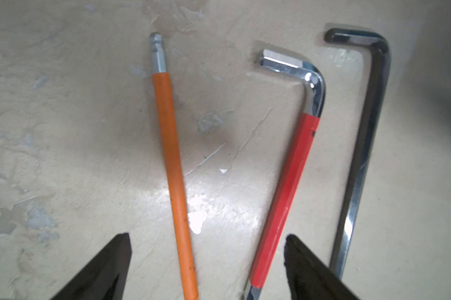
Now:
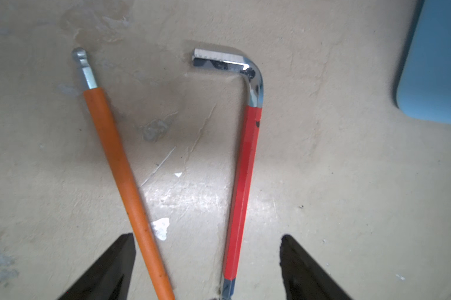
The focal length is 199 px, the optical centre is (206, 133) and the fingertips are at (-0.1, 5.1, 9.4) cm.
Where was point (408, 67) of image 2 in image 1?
out of view
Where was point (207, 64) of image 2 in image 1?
[274, 65]
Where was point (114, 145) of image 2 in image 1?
[170, 130]
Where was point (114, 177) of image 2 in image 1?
[164, 161]
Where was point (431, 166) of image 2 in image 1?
out of view
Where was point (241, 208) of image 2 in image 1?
[281, 216]
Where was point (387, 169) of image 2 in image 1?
[438, 206]
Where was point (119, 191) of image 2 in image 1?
[166, 176]
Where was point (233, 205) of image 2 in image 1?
[272, 212]
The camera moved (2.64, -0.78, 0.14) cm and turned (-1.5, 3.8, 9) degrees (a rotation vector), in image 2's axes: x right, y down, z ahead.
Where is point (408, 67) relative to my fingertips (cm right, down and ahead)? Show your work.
Match in image 1: out of view, so can't triangulate
Depth by eye ≈ 14.5 cm
Right of the camera ≈ 14.8 cm
Down from the camera ≈ -4.5 cm
From the fingertips = (right, down, depth) - fingertips = (14.8, -4.5, 14.5) - (-0.1, 5.1, 9.4) = (14.9, -9.6, 5.1) cm
Is that point where the fingertips would close? no
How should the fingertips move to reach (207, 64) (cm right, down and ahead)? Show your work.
Match in image 1: (274, 65)
Lens distortion: small
With the camera's turn undone = (274, 65) rotated by (1.5, -3.8, -9) degrees = (249, 52)
Parallax in x = 249 - 207 = 42 px
Pixels from centre = 249 - 206 = 43 px
Depth = (focal length × move right - pixels from centre × move ahead) / parallax = (199 × 2.64 - 43 × 0.14) / 42 = (525.36 - 6.02) / 42 = 519.34 / 42 = 12.4 cm
Right of the camera ≈ 0.1 cm
Down from the camera ≈ -4.1 cm
From the fingertips = (right, down, depth) - fingertips = (0.1, -4.1, 12.4) - (-0.1, 5.1, 9.4) = (0.2, -9.2, 3.0) cm
Is that point where the fingertips would close? no
